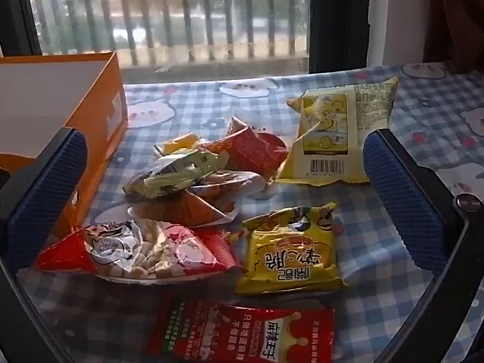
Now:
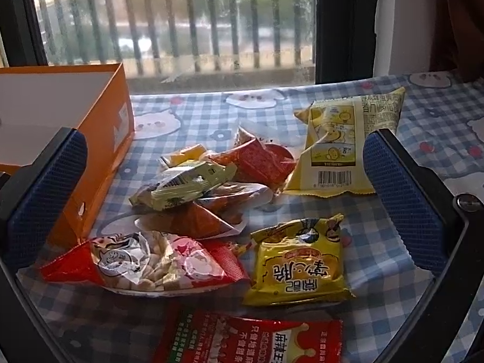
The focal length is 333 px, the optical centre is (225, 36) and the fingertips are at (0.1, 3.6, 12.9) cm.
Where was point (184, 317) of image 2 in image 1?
[176, 305]
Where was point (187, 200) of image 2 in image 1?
[179, 188]
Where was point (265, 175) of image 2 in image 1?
[258, 163]
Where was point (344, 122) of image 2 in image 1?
[337, 110]
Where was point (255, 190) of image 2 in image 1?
[247, 178]
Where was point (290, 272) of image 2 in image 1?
[282, 261]
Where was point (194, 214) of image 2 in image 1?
[187, 203]
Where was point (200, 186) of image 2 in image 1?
[193, 174]
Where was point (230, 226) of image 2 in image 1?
[222, 214]
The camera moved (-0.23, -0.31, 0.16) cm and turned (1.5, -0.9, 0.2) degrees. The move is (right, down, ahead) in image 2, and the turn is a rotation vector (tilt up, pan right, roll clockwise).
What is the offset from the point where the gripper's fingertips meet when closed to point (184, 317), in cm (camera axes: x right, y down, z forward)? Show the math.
Match in image 1: (176, 305)
Lens distortion: too large to triangulate
Depth: about 18.7 cm
Right of the camera: about -3.2 cm
Down from the camera: about 21.7 cm
From the fingertips = (right, down, depth) - fingertips = (-3.2, 21.7, 18.7) - (0.1, 3.6, 12.9) = (-3.3, 18.1, 5.8) cm
Is that point where the fingertips would close? no
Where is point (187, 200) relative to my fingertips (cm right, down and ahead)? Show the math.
Match in image 1: (179, 188)
Lens distortion: too large to triangulate
Depth: about 29.0 cm
Right of the camera: about -3.6 cm
Down from the camera: about 15.7 cm
From the fingertips = (right, down, depth) - fingertips = (-3.6, 15.7, 29.0) - (0.1, 3.6, 12.9) = (-3.7, 12.1, 16.1) cm
Is that point where the fingertips would close? no
